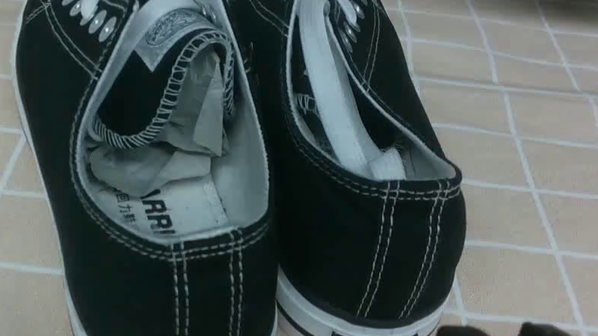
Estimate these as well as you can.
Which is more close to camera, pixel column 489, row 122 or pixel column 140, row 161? Pixel column 140, row 161.
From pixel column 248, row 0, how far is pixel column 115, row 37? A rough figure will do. Approximately 81 millimeters.
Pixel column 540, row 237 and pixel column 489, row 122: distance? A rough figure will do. Approximately 79 millimeters.
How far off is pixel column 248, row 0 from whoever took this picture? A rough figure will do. Approximately 303 millimeters.
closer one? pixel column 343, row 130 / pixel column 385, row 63 Pixel column 343, row 130.
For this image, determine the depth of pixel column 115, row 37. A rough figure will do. Approximately 239 millimeters.
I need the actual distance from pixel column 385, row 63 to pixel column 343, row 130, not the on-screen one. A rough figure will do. Approximately 57 millimeters.
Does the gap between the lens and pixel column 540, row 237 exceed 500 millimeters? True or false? False.
